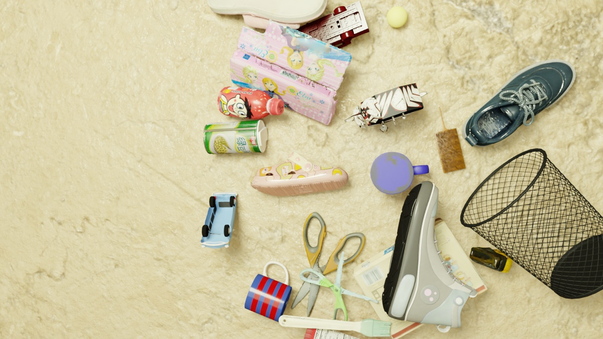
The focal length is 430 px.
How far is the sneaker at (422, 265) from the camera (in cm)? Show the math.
Opposite edges: (431, 182), (398, 319)
Actual size parallel to the image plane ≈ 25.5 cm
Apparent size = √((431 − 398)² + (319 − 182)²) = 141 px
Depth = focal length × actual size / apparent size = 430 × 25.5 / 141 = 77.8 cm
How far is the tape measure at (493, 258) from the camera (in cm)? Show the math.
Opposite edges: (471, 250), (511, 265)
Actual size parallel to the image plane ≈ 8.2 cm
Apparent size = √((511 − 471)² + (265 − 250)²) = 43 px
Depth = focal length × actual size / apparent size = 430 × 8.2 / 43 = 82.0 cm
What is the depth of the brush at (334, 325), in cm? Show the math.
Opposite edges: (278, 323), (390, 329)
Actual size parallel to the image plane ≈ 21.7 cm
Apparent size = √((390 − 278)² + (329 − 323)²) = 112 px
Depth = focal length × actual size / apparent size = 430 × 21.7 / 112 = 83.3 cm
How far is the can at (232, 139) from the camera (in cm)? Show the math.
Opposite edges: (204, 138), (267, 135)
Actual size parallel to the image plane ≈ 13.3 cm
Apparent size = √((267 − 204)² + (138 − 135)²) = 63 px
Depth = focal length × actual size / apparent size = 430 × 13.3 / 63 = 90.8 cm
